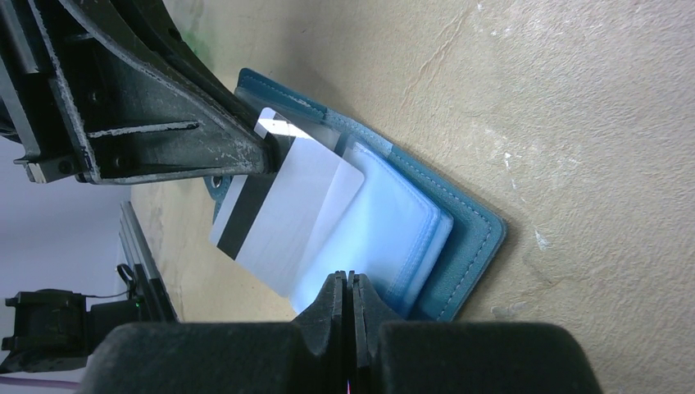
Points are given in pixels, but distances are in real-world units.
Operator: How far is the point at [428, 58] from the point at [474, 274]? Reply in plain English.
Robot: Around 82mm, point to point.
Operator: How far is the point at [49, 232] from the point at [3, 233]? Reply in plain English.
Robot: Around 58mm, point to point.
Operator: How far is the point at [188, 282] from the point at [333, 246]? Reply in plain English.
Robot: Around 278mm, point to point.
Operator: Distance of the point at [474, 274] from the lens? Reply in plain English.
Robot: That's 117mm.
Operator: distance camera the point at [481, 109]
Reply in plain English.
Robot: About 120mm from the camera.
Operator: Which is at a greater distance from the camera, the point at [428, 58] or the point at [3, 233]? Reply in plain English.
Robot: Probably the point at [3, 233].
